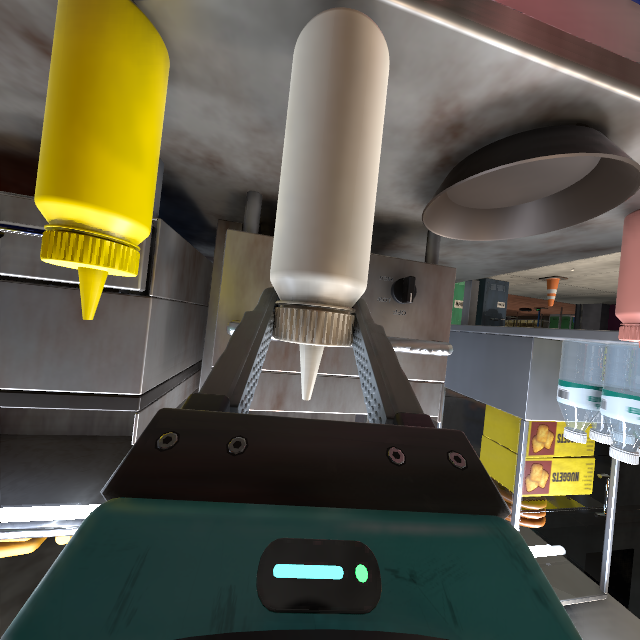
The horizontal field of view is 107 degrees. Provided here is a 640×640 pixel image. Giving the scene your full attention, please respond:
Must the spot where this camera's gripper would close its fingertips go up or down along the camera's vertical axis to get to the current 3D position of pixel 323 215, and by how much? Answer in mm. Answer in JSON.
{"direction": "up", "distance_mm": 39}

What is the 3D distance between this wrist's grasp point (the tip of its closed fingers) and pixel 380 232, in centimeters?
36.1

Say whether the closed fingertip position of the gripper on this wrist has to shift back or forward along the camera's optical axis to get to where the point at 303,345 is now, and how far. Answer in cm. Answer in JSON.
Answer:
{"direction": "back", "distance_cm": 3.1}

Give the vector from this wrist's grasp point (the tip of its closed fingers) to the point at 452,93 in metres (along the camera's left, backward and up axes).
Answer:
(-0.108, -0.017, 0.166)

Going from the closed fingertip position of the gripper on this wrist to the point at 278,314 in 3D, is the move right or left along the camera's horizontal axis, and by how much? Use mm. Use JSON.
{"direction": "left", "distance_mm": 19}

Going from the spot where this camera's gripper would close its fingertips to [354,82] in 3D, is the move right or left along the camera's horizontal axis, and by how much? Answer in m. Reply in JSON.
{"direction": "right", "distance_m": 0.021}

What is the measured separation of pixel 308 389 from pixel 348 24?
188mm

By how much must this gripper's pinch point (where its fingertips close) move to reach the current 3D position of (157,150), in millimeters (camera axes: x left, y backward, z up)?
(116, -6, 113)

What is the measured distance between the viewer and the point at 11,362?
257 millimetres

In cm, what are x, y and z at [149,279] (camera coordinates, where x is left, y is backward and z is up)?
(22.4, -30.9, 5.3)

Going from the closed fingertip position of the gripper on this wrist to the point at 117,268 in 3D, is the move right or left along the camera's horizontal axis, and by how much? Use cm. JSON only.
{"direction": "left", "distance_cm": 13.1}

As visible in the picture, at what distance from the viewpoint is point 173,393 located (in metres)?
0.379

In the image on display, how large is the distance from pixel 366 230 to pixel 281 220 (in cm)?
4.6

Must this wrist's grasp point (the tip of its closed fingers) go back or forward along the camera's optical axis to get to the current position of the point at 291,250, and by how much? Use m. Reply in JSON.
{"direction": "back", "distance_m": 0.050}

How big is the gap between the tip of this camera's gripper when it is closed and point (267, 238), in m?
0.221

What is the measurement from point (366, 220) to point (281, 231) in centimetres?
4.5

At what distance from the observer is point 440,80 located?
0.176 m

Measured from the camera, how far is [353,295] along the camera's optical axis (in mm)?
128

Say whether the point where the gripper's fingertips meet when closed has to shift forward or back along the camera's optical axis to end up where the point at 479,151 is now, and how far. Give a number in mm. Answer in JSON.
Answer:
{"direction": "forward", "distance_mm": 65}

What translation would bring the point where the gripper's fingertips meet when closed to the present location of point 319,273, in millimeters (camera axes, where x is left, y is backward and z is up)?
(-4, 54, 11)
